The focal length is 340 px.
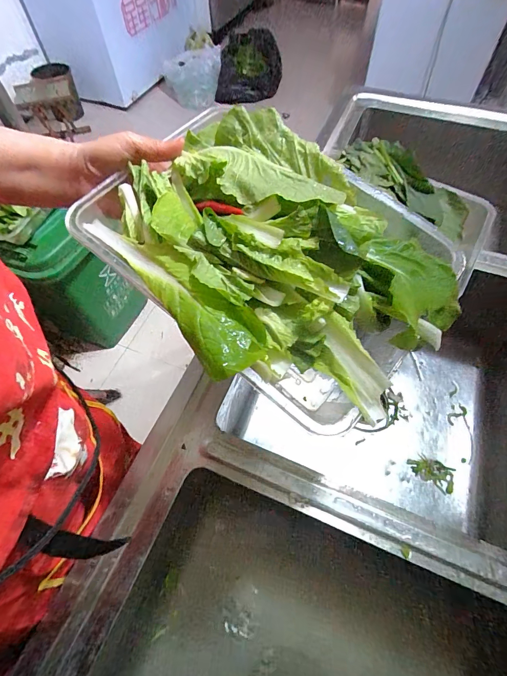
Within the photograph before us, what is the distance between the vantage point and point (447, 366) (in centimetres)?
67.8

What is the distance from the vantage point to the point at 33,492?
211mm

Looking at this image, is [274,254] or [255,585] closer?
[274,254]

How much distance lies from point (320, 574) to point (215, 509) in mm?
169

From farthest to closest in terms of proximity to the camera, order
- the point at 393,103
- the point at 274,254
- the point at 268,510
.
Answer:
the point at 393,103 → the point at 268,510 → the point at 274,254

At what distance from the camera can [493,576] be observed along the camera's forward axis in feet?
1.145

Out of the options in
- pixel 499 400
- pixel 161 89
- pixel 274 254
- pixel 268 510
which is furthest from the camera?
pixel 161 89

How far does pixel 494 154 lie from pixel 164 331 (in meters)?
1.184

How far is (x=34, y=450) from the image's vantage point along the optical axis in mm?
205

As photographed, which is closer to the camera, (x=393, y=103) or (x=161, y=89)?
(x=393, y=103)

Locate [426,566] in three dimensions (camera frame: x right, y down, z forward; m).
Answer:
(0.180, 0.238, 0.357)

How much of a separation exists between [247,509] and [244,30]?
2646 millimetres

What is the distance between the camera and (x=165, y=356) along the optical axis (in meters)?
1.383

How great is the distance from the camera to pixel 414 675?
16.02 inches

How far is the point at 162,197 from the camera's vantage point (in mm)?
308

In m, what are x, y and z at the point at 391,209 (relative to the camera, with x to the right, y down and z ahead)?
(0.136, -0.126, 0.337)

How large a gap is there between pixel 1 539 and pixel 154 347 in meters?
1.221

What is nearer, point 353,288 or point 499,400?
point 353,288

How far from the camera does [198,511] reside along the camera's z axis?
48.8 cm

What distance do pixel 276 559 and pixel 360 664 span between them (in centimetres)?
15.1

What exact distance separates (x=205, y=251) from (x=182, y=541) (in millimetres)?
397

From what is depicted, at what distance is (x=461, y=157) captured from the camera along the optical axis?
2.771ft

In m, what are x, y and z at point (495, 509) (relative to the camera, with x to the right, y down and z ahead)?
(0.388, 0.275, 0.549)
